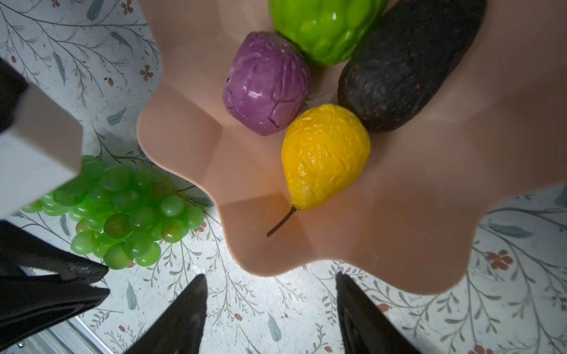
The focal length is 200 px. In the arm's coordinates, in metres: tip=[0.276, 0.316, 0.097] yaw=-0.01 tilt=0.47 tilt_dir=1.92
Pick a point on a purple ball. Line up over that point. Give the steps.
Purple ball: at (268, 80)
Spot straight below the gripper: (278, 264)
Error right in the picture ≈ -0.004 m
Error up in the picture ≈ 0.097 m
Picture right, in the arm's axes = (cos(yaw), sin(yaw)) = (cos(-0.01), sin(-0.01)) = (1.000, -0.010)
Picture up, in the arm's axes = (-sin(yaw), cos(yaw)) = (0.010, 1.000)
Move = error right · picture right + error up · picture up = -0.004 · (1.000, -0.010) + 0.097 · (0.010, 1.000) = (-0.003, 0.097) m
Goal = tip + move = (0.276, 0.316) + (-0.003, 0.097) = (0.273, 0.413) m
Distance to move = √((-0.003)² + 0.097²) = 0.097 m
Lined up to begin with (within 0.02 m)? 0.097 ≥ 0.02, so no
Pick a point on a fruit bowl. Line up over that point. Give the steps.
Fruit bowl: at (479, 150)
Spot straight below the gripper: (278, 264)
Error right in the picture ≈ 0.117 m
Error up in the picture ≈ 0.062 m
Picture right, in the arm's axes = (cos(yaw), sin(yaw)) = (cos(-0.01), sin(-0.01)) = (1.000, -0.010)
Picture up, in the arm's axes = (-sin(yaw), cos(yaw)) = (0.010, 1.000)
Move = error right · picture right + error up · picture up = 0.117 · (1.000, -0.010) + 0.062 · (0.010, 1.000) = (0.118, 0.061) m
Goal = tip + move = (0.276, 0.316) + (0.118, 0.061) = (0.394, 0.377) m
Distance to move = √(0.118² + 0.061²) = 0.133 m
Lined up to begin with (within 0.02 m)? 0.133 ≥ 0.02, so no
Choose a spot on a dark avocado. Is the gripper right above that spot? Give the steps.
Dark avocado: at (416, 43)
Spot straight below the gripper: (278, 264)
Error right in the picture ≈ 0.071 m
Error up in the picture ≈ 0.112 m
Picture right, in the arm's axes = (cos(yaw), sin(yaw)) = (cos(-0.01), sin(-0.01)) = (1.000, -0.010)
Picture up, in the arm's axes = (-sin(yaw), cos(yaw)) = (0.010, 1.000)
Move = error right · picture right + error up · picture up = 0.071 · (1.000, -0.010) + 0.112 · (0.010, 1.000) = (0.072, 0.111) m
Goal = tip + move = (0.276, 0.316) + (0.072, 0.111) = (0.348, 0.427) m
Distance to move = √(0.072² + 0.111²) = 0.132 m
Lined up (within 0.02 m)? 0.132 ≥ 0.02, so no
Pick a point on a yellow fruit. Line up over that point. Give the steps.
Yellow fruit: at (325, 149)
Spot straight below the gripper: (278, 264)
Error right in the picture ≈ 0.026 m
Error up in the picture ≈ 0.062 m
Picture right, in the arm's axes = (cos(yaw), sin(yaw)) = (cos(-0.01), sin(-0.01)) = (1.000, -0.010)
Picture up, in the arm's axes = (-sin(yaw), cos(yaw)) = (0.010, 1.000)
Move = error right · picture right + error up · picture up = 0.026 · (1.000, -0.010) + 0.062 · (0.010, 1.000) = (0.027, 0.062) m
Goal = tip + move = (0.276, 0.316) + (0.027, 0.062) = (0.303, 0.378) m
Distance to move = √(0.027² + 0.062²) = 0.068 m
Lined up to begin with (within 0.02 m)? 0.068 ≥ 0.02, so no
